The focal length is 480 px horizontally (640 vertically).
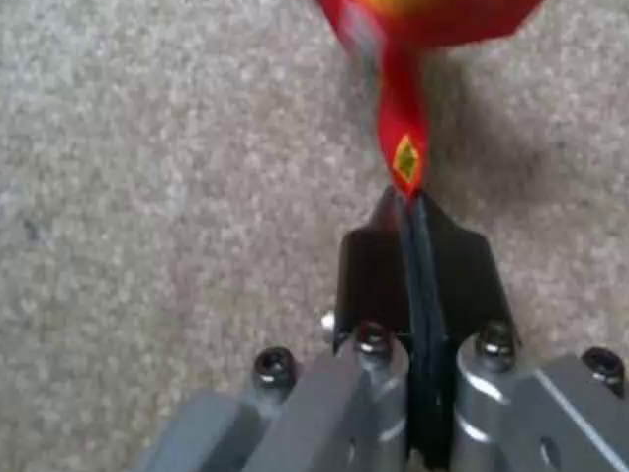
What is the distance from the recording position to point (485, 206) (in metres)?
0.132

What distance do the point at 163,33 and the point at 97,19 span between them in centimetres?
2.3

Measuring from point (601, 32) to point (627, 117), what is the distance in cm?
2.3

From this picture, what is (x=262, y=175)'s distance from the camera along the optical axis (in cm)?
14.2

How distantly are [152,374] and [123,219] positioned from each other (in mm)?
35

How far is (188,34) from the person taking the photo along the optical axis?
0.513 feet

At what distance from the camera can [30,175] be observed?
15.0cm

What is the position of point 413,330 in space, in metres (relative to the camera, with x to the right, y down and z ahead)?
(0.020, 0.014, 0.097)

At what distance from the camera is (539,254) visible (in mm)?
126

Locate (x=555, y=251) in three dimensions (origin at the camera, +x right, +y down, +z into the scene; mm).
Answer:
(66, 3, 126)

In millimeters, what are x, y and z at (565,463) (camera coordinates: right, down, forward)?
(39, 26, 71)

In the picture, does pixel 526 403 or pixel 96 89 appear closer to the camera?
pixel 526 403

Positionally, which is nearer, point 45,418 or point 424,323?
point 424,323

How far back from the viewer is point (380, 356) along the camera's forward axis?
8.9 centimetres

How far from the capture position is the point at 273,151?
14.3 centimetres

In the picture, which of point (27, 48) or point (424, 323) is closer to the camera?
point (424, 323)

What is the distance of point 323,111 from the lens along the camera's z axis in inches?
5.70

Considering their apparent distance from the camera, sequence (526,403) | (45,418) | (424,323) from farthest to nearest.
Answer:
(45,418), (424,323), (526,403)

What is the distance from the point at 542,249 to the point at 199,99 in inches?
4.18

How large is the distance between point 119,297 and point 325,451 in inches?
3.42

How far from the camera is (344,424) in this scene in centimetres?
7.7

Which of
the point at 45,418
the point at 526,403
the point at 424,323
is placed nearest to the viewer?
the point at 526,403

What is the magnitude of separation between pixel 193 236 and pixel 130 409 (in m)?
0.037
